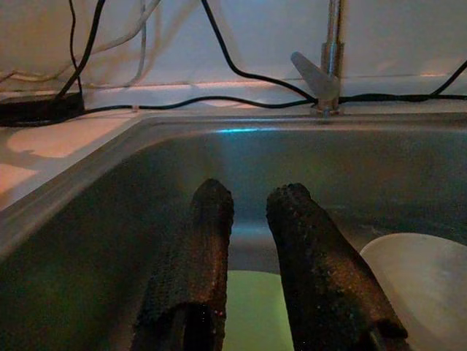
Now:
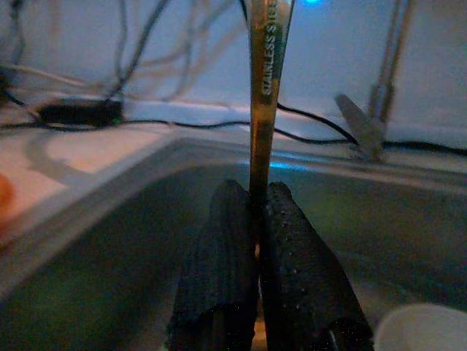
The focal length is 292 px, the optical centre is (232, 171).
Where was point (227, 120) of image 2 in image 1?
[191, 97]
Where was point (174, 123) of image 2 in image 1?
[138, 106]
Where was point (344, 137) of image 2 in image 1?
[304, 98]
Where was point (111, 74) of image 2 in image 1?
[65, 65]
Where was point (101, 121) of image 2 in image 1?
[61, 113]
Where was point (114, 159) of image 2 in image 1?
[82, 144]
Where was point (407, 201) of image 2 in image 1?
[367, 145]
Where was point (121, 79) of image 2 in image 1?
[77, 69]
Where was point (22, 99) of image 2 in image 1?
out of view
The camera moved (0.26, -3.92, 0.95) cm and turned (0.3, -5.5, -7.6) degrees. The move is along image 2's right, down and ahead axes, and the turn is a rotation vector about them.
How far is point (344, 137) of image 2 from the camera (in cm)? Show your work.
Same point in image 1: (304, 98)
Lens distortion: small
Corrected for the turn = (304, 98) rotated by (-0.3, 5.5, 7.6) degrees = (344, 110)
Parallax in y = 110 - 137 = -27 px
Pixels from centre = 110 - 171 = -61 px
Depth = (focal length × move down - pixels from centre × move ahead) / parallax = (292 × (-3.92) - (-61) × 0.95) / (-27) = (-1144.64 - (-57.95)) / (-27) = -1086.69 / (-27) = 40.2 cm
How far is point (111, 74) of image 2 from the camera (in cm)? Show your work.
Same point in image 1: (65, 65)
Lens distortion: small
Corrected for the turn = (65, 65) rotated by (-0.3, 5.5, 7.6) degrees = (115, 53)
Parallax in y = 53 - 74 = -21 px
Pixels from centre = 53 - 171 = -118 px
Depth = (focal length × move down - pixels from centre × move ahead) / parallax = (292 × (-3.92) - (-118) × 0.95) / (-21) = (-1144.64 - (-112.1)) / (-21) = -1032.54 / (-21) = 49.2 cm
